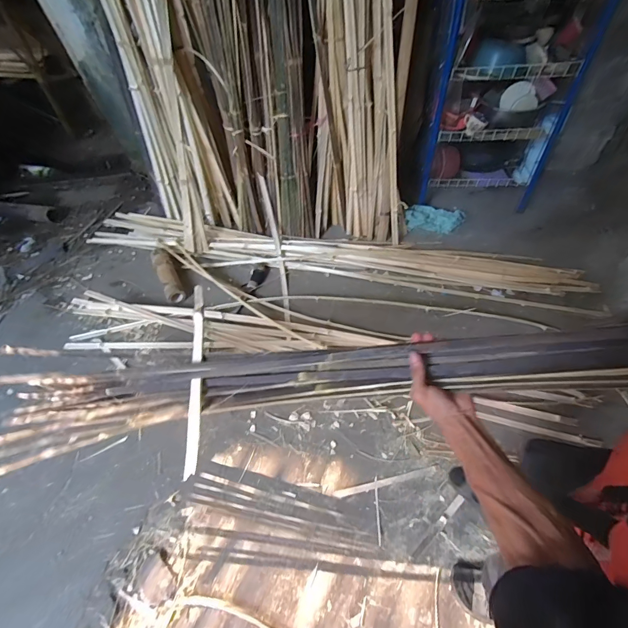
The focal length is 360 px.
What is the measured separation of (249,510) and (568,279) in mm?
1496

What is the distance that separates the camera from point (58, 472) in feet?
3.960

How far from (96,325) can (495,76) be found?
1.889 meters

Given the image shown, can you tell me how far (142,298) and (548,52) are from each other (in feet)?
6.180

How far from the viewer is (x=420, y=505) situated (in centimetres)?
105.4

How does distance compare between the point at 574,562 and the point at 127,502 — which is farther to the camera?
the point at 127,502

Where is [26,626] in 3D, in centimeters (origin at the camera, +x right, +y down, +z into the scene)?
(-72.7, 79.3, 99.4)

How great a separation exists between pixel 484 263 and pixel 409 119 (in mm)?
748

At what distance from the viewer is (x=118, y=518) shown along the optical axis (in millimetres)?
1125

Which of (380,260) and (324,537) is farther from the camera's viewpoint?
(380,260)

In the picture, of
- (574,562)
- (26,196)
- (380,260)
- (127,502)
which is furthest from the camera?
(26,196)

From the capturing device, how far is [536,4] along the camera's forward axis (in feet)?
3.662

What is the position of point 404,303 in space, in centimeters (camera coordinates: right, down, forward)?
(38.2, -4.8, 145.8)

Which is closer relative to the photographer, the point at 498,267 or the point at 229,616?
the point at 229,616

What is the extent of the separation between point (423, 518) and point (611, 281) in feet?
3.841

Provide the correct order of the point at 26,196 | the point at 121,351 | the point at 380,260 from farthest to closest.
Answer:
1. the point at 26,196
2. the point at 380,260
3. the point at 121,351

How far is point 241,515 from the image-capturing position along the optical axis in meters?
1.098

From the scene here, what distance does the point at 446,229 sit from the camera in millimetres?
1678

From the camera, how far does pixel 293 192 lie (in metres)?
1.582

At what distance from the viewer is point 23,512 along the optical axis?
1.144 m

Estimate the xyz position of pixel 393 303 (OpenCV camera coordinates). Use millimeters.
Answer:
(337, -49, 1462)

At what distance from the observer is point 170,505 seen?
113.2 cm

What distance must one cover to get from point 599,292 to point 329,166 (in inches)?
49.10
